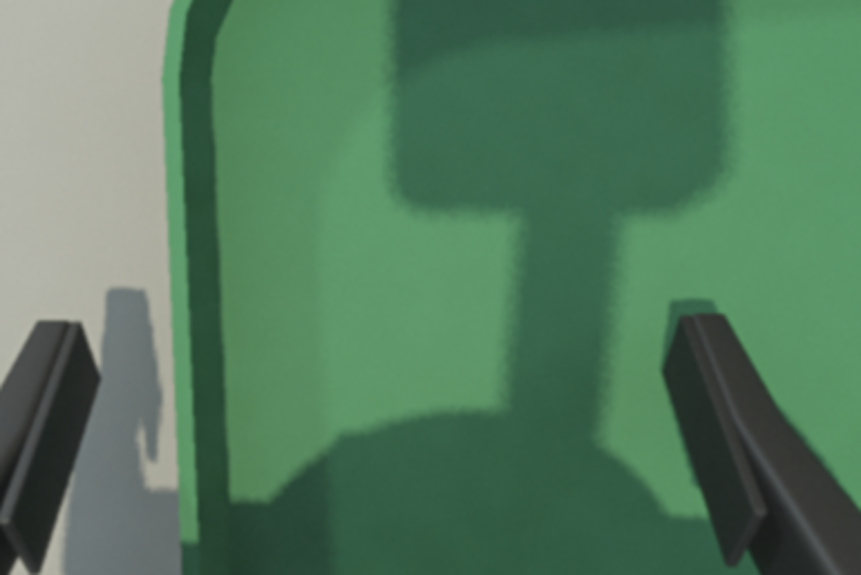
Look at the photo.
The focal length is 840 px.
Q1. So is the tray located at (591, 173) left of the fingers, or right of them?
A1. With respect to the fingers, the tray located at (591, 173) is located on the right.

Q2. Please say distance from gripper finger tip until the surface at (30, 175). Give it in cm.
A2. Distance from the claw tips to the surface at (30, 175) is estimated at 6.8 cm.

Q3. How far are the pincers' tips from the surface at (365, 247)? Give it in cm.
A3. The distance separating the surface at (365, 247) from the fingertips is 1.8 cm.

